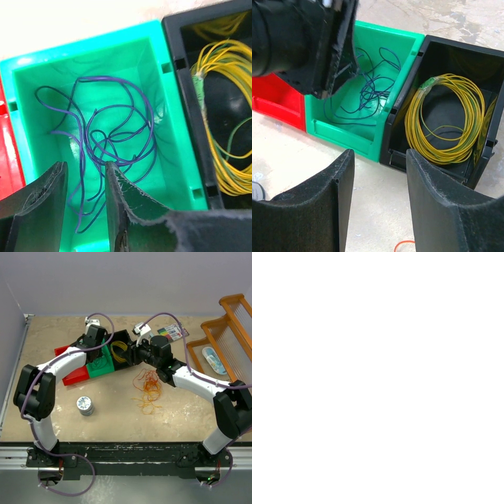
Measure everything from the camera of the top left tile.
My fingers vs the green bin at (163, 95): how far apart, left to right? In centimeters, please. A rough figure will do. right 5
How far away along the pointing direction is the green bin at (163, 95) from the gripper fingertips? In centimeters, please. A rough figure will do. 4
